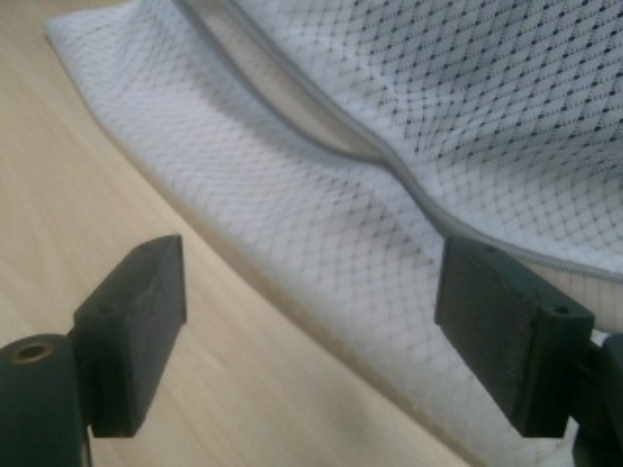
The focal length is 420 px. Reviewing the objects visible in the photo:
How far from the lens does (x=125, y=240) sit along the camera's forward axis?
168mm

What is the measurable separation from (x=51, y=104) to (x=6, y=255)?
0.085 m

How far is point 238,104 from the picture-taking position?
208mm

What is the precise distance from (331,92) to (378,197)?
0.060m

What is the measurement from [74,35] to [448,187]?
0.211 meters

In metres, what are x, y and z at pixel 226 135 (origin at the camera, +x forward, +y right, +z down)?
(0.197, -0.040, -0.047)

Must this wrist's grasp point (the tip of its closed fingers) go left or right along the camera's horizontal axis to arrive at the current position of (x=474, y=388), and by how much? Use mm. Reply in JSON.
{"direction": "right", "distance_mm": 54}

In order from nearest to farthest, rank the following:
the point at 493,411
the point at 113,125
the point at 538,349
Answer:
the point at 538,349 → the point at 493,411 → the point at 113,125

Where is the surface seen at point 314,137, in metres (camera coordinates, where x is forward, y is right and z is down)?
(0.199, 0.001, -0.045)

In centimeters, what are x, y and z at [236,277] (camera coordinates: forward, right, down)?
(16.4, -3.0, 1.7)

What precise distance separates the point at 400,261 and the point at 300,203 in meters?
0.047

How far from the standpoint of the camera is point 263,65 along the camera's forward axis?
0.213 meters

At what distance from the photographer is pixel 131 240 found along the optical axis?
168mm

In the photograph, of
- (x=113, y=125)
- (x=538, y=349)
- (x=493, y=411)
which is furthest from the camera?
(x=113, y=125)

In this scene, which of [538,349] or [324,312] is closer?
[538,349]

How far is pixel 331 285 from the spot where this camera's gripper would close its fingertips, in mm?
50

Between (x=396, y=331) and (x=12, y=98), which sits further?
(x=12, y=98)

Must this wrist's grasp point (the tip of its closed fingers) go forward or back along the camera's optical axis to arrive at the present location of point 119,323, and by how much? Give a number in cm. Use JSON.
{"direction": "back", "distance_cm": 4.8}

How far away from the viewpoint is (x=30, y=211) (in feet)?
0.560

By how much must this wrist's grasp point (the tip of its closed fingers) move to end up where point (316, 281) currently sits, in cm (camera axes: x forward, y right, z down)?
(4.9, 0.3, 1.0)

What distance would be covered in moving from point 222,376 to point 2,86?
0.623ft

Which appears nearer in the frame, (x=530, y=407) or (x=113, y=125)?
(x=530, y=407)

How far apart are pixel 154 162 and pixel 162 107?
0.036 meters

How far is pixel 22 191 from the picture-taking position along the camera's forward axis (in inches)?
6.89

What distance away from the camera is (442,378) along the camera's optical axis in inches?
5.69

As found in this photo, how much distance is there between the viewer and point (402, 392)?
0.145 metres

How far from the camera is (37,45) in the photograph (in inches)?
8.70
